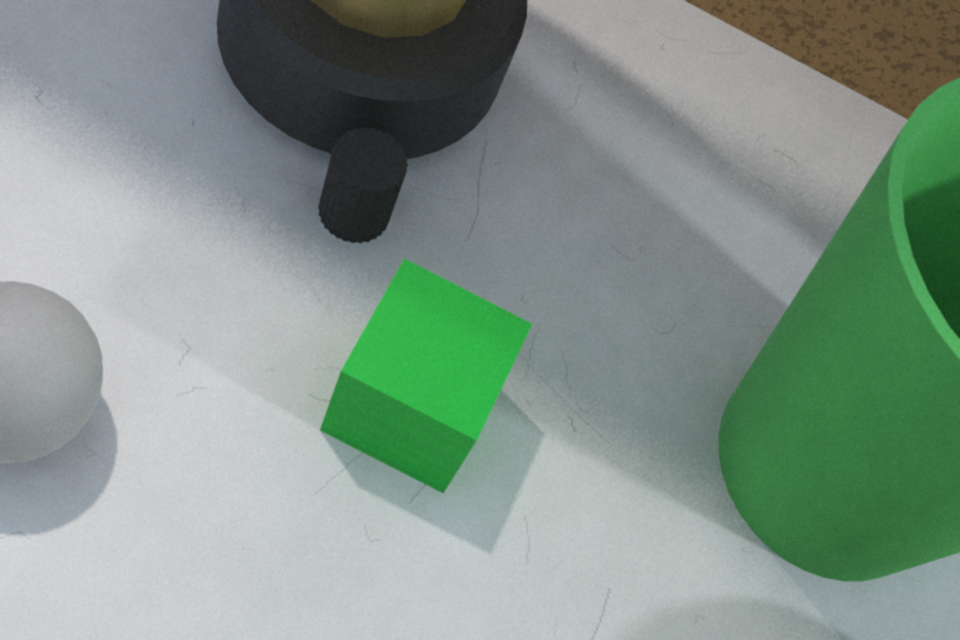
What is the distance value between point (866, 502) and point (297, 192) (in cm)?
16.5

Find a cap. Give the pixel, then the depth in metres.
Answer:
(362, 185), 0.325 metres

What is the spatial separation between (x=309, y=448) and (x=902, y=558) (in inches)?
5.65

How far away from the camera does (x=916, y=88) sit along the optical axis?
1.339ft

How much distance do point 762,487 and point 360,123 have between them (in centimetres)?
13.8

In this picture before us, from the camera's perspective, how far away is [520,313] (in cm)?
34.9

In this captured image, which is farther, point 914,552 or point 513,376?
point 513,376

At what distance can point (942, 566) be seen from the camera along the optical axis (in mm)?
345

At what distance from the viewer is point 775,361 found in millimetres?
305

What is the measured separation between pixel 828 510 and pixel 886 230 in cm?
8.1

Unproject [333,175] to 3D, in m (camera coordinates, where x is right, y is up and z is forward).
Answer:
(-0.037, 0.036, 0.328)

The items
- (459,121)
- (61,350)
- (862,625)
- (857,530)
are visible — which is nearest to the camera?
(61,350)

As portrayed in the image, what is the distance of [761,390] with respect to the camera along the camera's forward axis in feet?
1.027

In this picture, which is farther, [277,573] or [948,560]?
[948,560]

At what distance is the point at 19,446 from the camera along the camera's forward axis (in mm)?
275

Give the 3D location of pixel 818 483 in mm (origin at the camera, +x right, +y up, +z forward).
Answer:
(77, -37, 297)

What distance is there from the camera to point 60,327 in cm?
27.7

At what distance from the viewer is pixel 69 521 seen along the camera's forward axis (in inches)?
11.59
